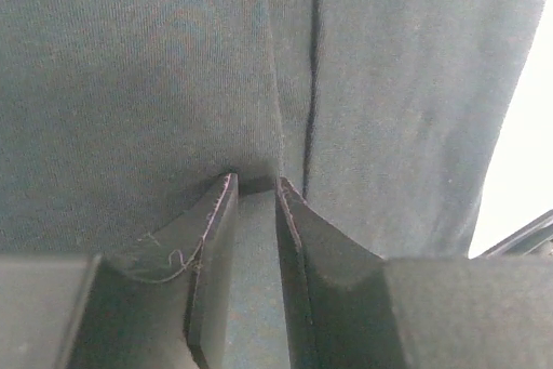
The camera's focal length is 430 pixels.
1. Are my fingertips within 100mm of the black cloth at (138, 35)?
Yep.
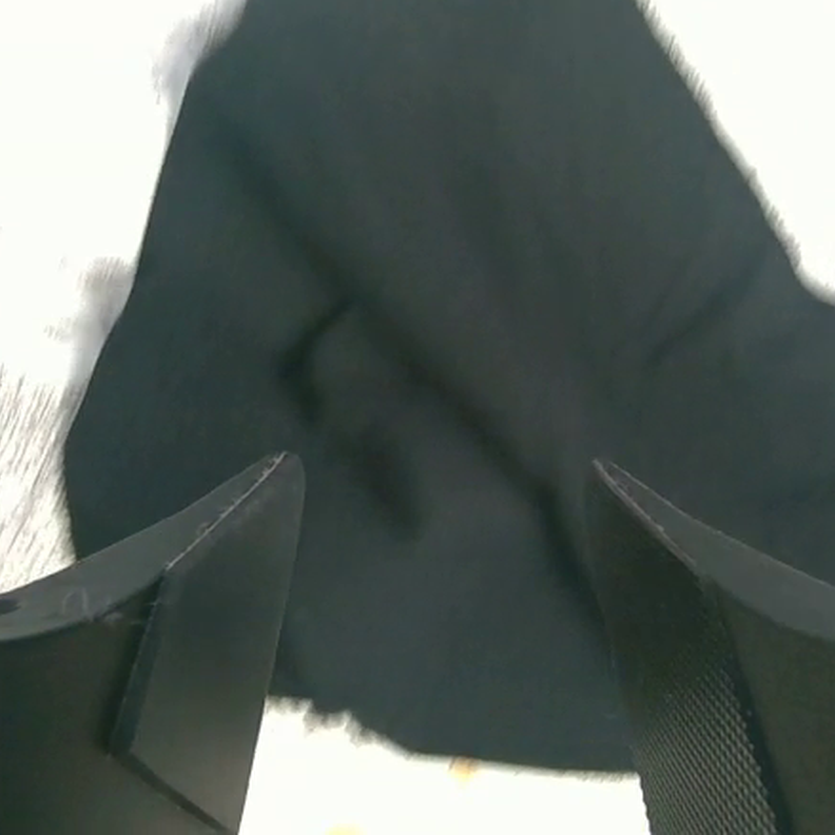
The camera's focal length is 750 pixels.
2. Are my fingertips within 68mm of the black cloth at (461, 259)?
Nope.
